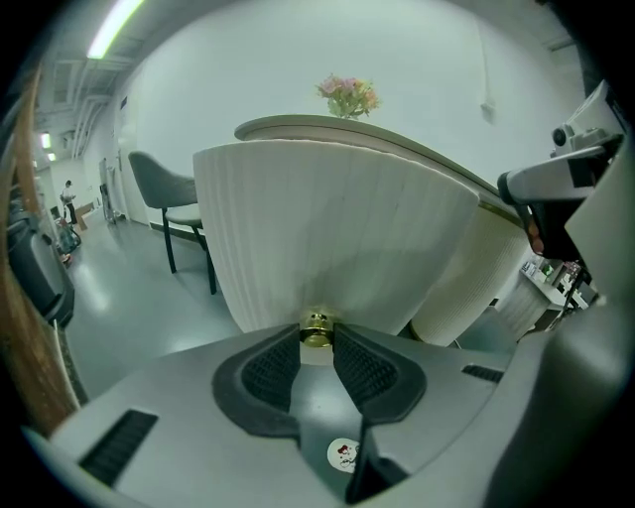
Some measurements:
What's the camera depth reading for the spot at [420, 136]? 57 centimeters.
What's the camera depth reading for the small brass knob seen at [317, 328]? 10 centimeters.
What's the camera depth reading for the spot at [186, 292]? 78 centimeters.
What's the camera depth reading for the spot at [264, 134]? 22 centimeters.
What's the camera depth reading for the spot at [335, 313]? 10 centimeters.
